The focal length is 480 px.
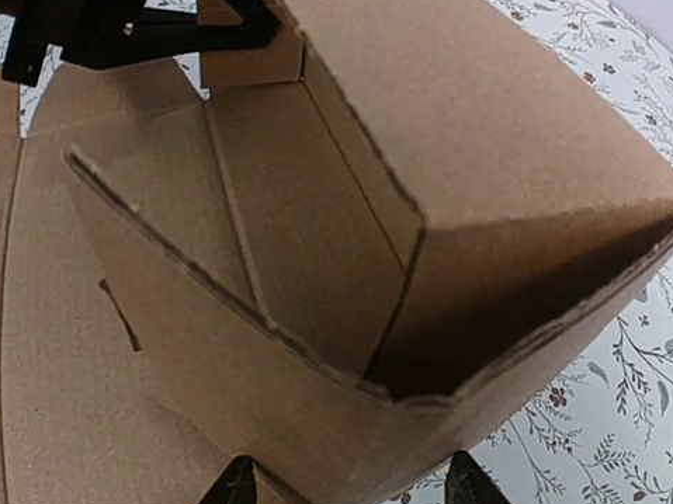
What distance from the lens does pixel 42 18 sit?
0.374 feet

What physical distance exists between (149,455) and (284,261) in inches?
3.10

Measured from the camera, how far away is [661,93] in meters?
0.431

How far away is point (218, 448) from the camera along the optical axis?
0.120m

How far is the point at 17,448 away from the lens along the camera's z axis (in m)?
0.109

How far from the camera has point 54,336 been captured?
0.132m

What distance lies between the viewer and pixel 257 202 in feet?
0.581

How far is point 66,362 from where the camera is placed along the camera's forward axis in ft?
0.419

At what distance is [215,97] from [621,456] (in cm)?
34.1

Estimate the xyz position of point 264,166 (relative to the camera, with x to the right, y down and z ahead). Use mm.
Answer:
(-28, -34, 186)

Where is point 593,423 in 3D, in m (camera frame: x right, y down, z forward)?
(0.177, 0.121, 0.285)

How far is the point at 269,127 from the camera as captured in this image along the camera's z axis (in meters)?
0.198

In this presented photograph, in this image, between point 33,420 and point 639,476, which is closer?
point 33,420

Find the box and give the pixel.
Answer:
(454,246)

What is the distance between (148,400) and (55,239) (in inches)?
2.83

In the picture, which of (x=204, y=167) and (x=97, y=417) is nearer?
(x=97, y=417)

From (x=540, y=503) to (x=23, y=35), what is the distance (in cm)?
35.5
